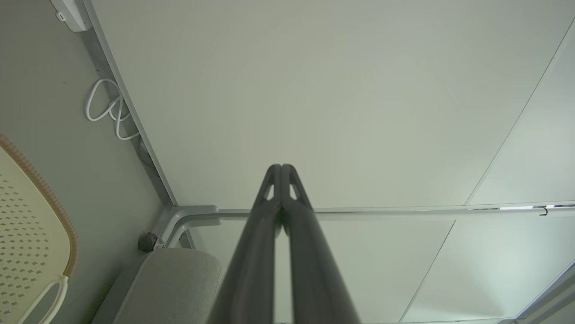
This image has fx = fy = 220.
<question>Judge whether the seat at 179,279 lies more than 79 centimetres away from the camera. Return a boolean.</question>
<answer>false</answer>
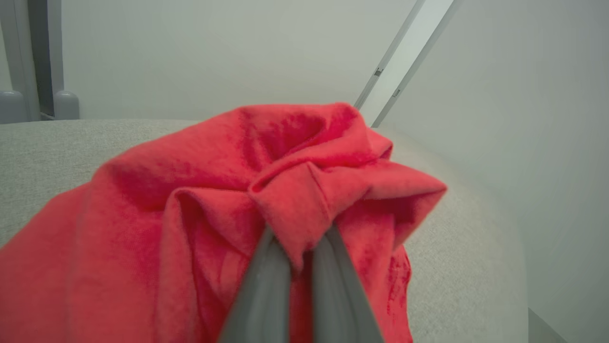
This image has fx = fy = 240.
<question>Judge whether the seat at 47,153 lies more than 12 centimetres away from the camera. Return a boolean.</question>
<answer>true</answer>
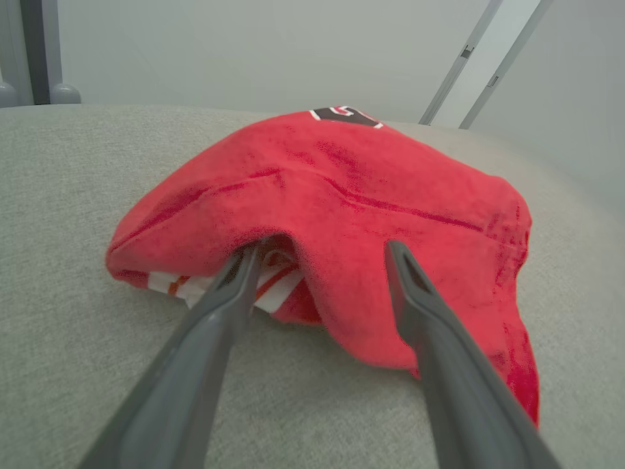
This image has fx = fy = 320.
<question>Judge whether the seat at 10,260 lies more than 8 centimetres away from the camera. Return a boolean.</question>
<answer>true</answer>
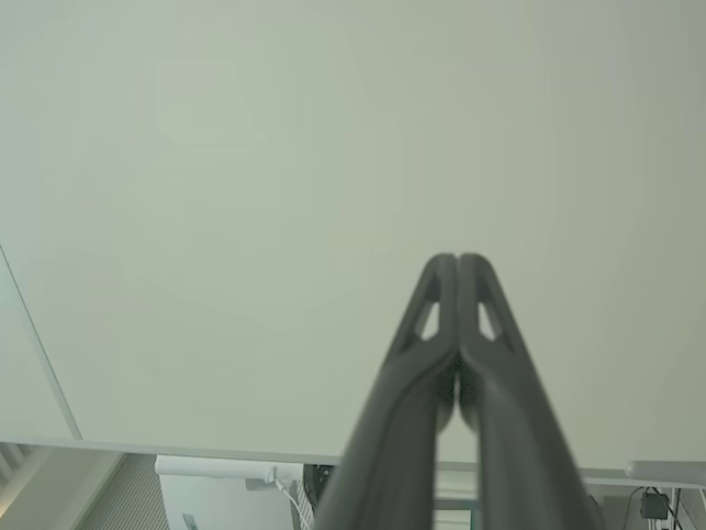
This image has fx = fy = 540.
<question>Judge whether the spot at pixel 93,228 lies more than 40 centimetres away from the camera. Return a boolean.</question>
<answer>true</answer>
